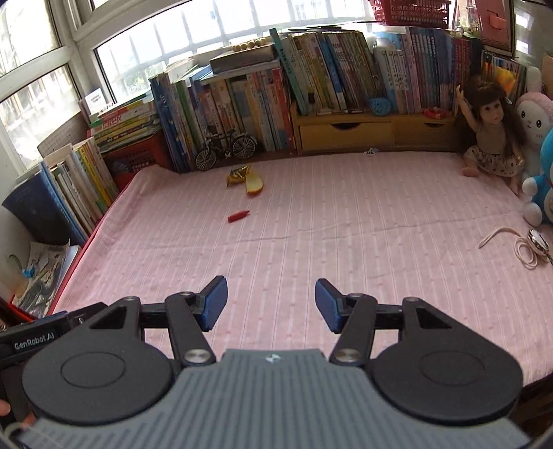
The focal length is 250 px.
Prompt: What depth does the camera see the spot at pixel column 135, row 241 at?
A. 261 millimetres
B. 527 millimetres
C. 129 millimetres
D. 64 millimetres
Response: B.

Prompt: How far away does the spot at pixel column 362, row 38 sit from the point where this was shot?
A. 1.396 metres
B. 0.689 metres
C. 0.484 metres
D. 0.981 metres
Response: C.

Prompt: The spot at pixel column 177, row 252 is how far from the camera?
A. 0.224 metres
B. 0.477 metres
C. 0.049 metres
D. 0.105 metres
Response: B.

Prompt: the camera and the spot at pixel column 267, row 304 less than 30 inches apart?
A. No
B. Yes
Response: B.

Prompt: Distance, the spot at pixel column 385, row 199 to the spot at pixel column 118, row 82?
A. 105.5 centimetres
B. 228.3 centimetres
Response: A.

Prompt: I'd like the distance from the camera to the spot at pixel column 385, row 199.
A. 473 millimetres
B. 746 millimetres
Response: A.

